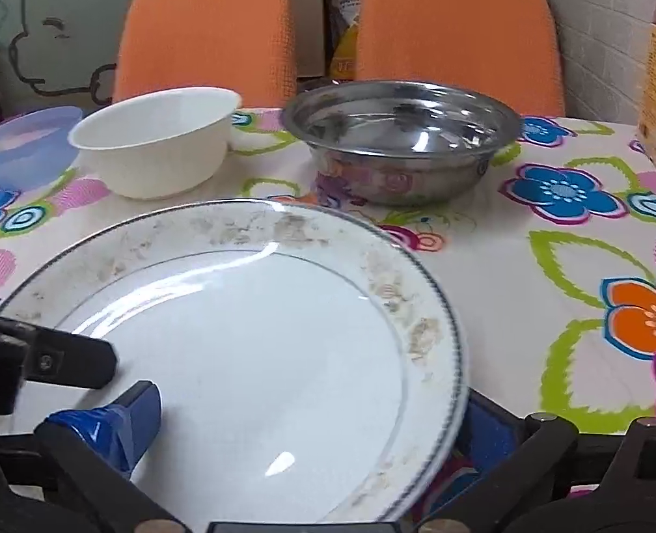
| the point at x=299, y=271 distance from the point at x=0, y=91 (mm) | 1817 |
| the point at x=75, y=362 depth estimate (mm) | 140 |
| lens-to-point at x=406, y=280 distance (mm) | 163 |
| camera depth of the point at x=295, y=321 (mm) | 172 |
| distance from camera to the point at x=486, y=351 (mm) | 180 |
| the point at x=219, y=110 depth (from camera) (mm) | 315 |
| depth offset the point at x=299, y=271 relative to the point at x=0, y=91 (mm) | -1214 |
